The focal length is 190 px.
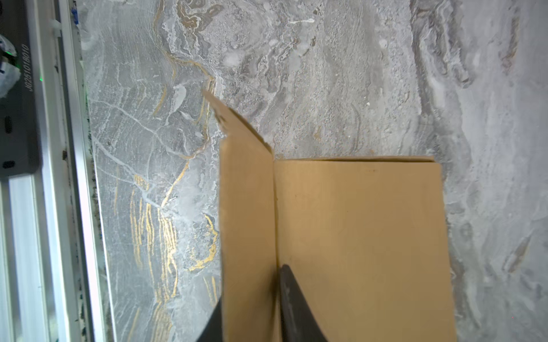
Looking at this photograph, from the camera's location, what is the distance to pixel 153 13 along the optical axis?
20.5 centimetres

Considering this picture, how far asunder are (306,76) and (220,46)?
0.322 ft

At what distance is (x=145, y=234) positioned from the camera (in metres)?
0.186

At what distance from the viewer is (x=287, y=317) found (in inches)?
2.58

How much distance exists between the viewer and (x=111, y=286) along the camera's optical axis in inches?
7.09

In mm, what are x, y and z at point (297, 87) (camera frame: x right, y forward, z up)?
(40, 208, 81)

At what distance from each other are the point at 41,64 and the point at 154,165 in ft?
0.502

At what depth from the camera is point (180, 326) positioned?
7.13 inches

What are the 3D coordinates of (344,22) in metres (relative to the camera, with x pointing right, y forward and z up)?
(0.096, 0.219, 0.155)

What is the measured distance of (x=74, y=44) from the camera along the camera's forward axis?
0.215 m

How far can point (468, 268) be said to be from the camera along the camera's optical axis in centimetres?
20.4

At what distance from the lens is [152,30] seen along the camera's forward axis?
0.667 ft

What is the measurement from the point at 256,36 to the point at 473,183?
0.284 meters

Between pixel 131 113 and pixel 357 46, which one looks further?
pixel 357 46

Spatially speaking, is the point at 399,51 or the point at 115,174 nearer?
the point at 115,174

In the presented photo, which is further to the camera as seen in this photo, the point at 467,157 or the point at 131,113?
the point at 467,157

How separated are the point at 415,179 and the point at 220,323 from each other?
16.7 centimetres

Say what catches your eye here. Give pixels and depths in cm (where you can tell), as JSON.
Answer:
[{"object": "table", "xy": [356, 74], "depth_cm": 21.4}, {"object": "box", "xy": [356, 237]}]
